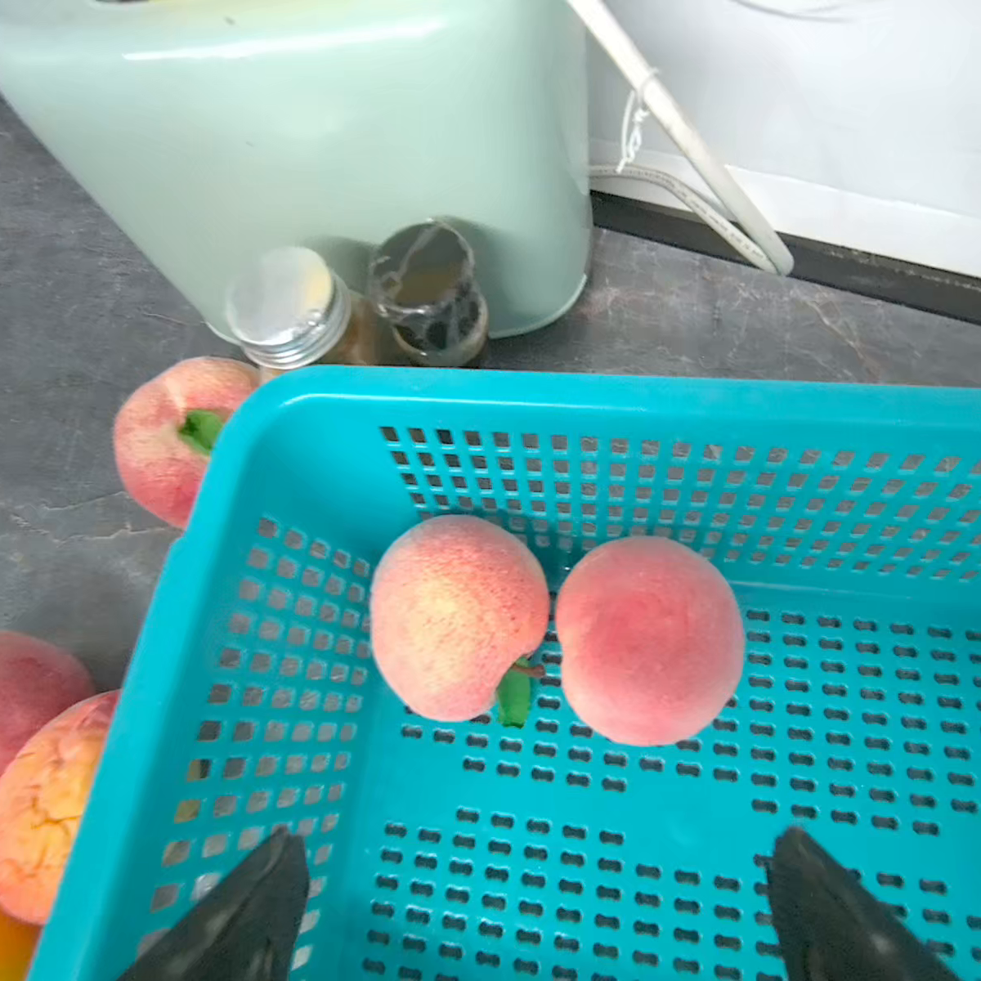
What distance is the leafed peach from the camera at, in m? No need to be exact. Just the number.
0.19

What is the distance between the camera and the basket, in m? No need to be exact. Just the number.
0.18

Width of the leafed peach please. (Unit: m) No need to be exact. Just the number.
0.06

